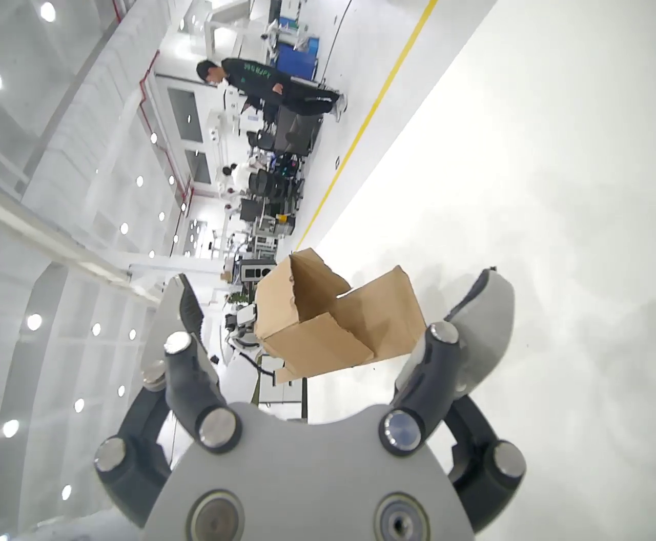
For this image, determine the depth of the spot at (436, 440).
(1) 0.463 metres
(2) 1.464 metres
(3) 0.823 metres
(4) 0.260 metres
(4)
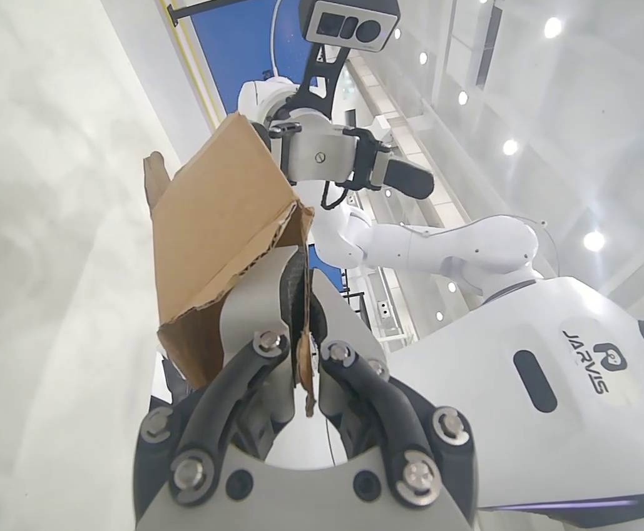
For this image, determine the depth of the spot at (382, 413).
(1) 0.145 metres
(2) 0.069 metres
(2)
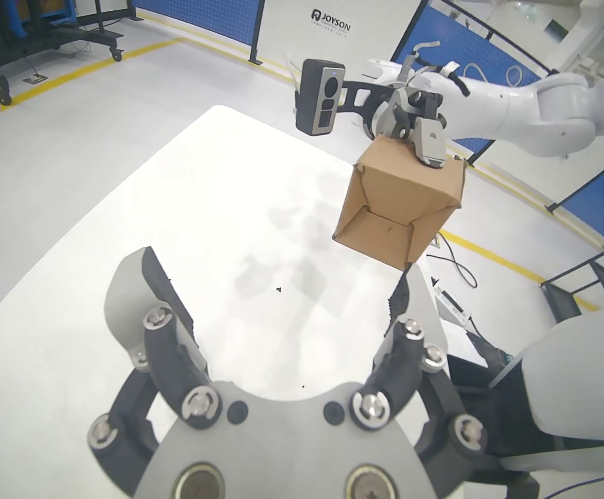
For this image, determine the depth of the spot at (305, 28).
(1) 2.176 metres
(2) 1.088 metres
(1)
